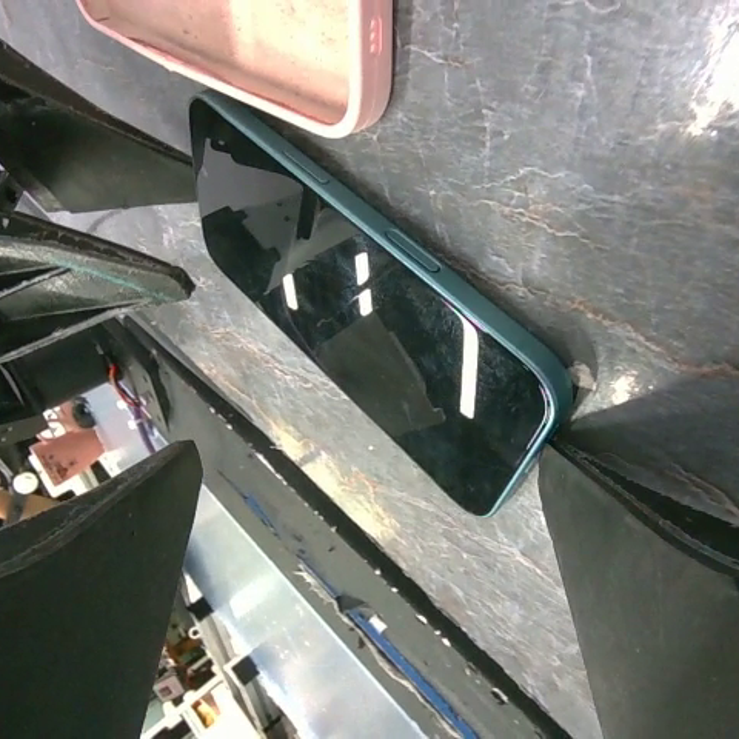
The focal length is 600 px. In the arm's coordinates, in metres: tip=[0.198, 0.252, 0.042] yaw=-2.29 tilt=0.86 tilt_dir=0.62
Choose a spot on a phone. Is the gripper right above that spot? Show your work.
Phone: at (447, 373)
Where the gripper would land: (443, 406)
Offset right in the image ≈ 0.000 m
Offset up in the image ≈ 0.012 m
Image right, in the arm's axes = (cos(yaw), sin(yaw)) = (cos(-2.29), sin(-2.29)) = (-0.659, -0.752)
Image up, in the arm's axes = (-sin(yaw), cos(yaw)) = (0.752, -0.659)
Move = offset right × image right + offset up × image up = 0.000 × (-0.659, -0.752) + 0.012 × (0.752, -0.659) = (0.009, -0.008) m
Target = tip + move = (0.198, 0.252) + (0.009, -0.008) = (0.207, 0.244) m
Distance to move = √(0.009² + (-0.008)²) = 0.012 m
Lined up (within 0.02 m)? 0.012 < 0.02, so yes
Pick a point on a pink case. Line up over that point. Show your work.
Pink case: at (310, 62)
Where the gripper would land: (443, 406)
Offset right in the image ≈ -0.057 m
Offset up in the image ≈ 0.075 m
Image right, in the arm's axes = (cos(yaw), sin(yaw)) = (cos(-2.29), sin(-2.29)) = (-0.659, -0.752)
Image up, in the arm's axes = (-sin(yaw), cos(yaw)) = (0.752, -0.659)
Move = offset right × image right + offset up × image up = -0.057 × (-0.659, -0.752) + 0.075 × (0.752, -0.659) = (0.094, -0.007) m
Target = tip + move = (0.198, 0.252) + (0.094, -0.007) = (0.292, 0.245) m
Distance to move = √(0.094² + (-0.007)²) = 0.094 m
Lined up before moving (within 0.02 m)? 0.094 ≥ 0.02, so no
